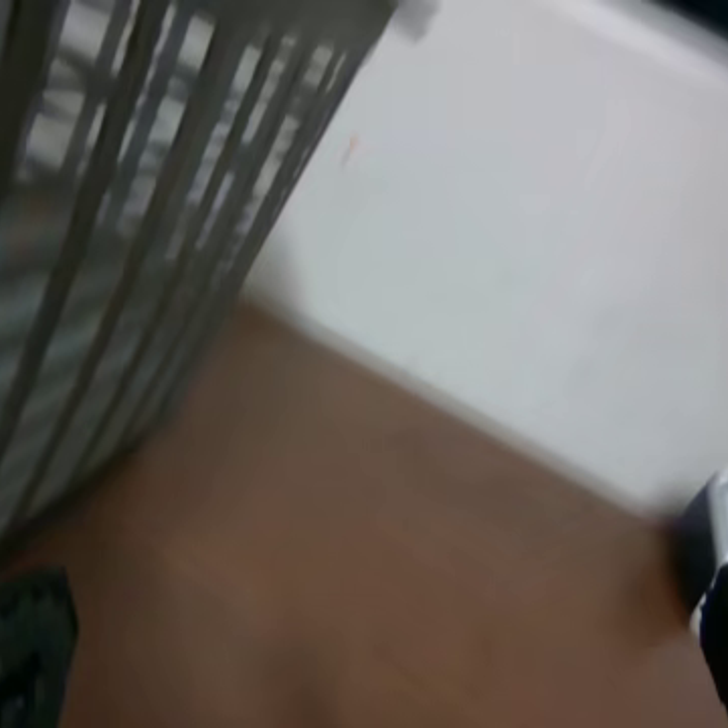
Prompt: What planar move lines the claw up with the grey plastic lattice basket located at (21,162), no forward motion?
Response: You'd go 72 mm left and 51 mm up.

Prompt: Advance the TCP 140 mm along its approach direction: would it remain short of the grey plastic lattice basket located at (21,162)?
Response: no

